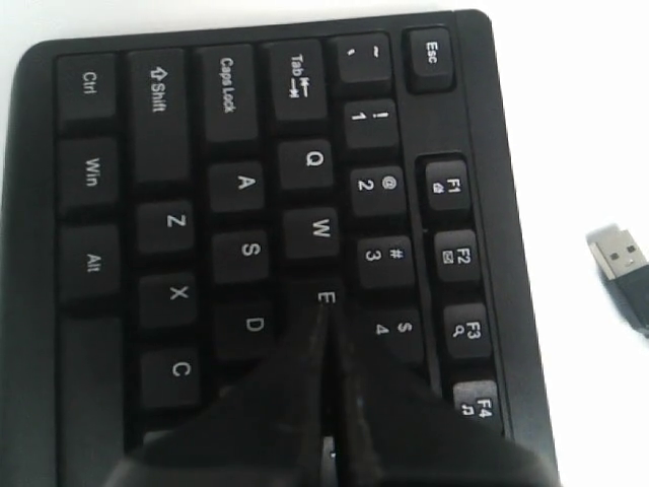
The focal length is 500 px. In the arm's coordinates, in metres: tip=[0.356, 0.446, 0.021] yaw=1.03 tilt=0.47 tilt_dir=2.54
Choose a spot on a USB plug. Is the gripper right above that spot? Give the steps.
USB plug: at (621, 259)
Spot straight below the gripper: (328, 358)
Gap right in the picture ≈ 0.091 m
Gap up in the picture ≈ 0.029 m
Picture right, in the arm's axes = (cos(yaw), sin(yaw)) = (cos(1.03), sin(1.03)) = (0.515, 0.857)
Picture up, in the arm's axes = (-sin(yaw), cos(yaw)) = (-0.857, 0.515)
Move = gap right · picture right + gap up · picture up = 0.091 · (0.515, 0.857) + 0.029 · (-0.857, 0.515) = (0.022, 0.093) m
Target = tip + move = (0.356, 0.446) + (0.022, 0.093) = (0.378, 0.539) m
Distance to move = √(0.022² + 0.093²) = 0.096 m
Lined up (within 0.02 m)? 0.096 ≥ 0.02, so no
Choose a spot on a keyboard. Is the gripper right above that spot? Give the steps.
Keyboard: at (210, 183)
Spot straight below the gripper: (328, 358)
Gap right in the picture ≈ -0.032 m
Gap up in the picture ≈ 0.046 m
Picture right, in the arm's axes = (cos(yaw), sin(yaw)) = (cos(1.03), sin(1.03)) = (0.515, 0.857)
Picture up, in the arm's axes = (-sin(yaw), cos(yaw)) = (-0.857, 0.515)
Move = gap right · picture right + gap up · picture up = -0.032 · (0.515, 0.857) + 0.046 · (-0.857, 0.515) = (-0.056, -0.004) m
Target = tip + move = (0.356, 0.446) + (-0.056, -0.004) = (0.300, 0.442) m
Distance to move = √((-0.056)² + (-0.004)²) = 0.056 m
Lined up (within 0.02 m)? 0.056 ≥ 0.02, so no
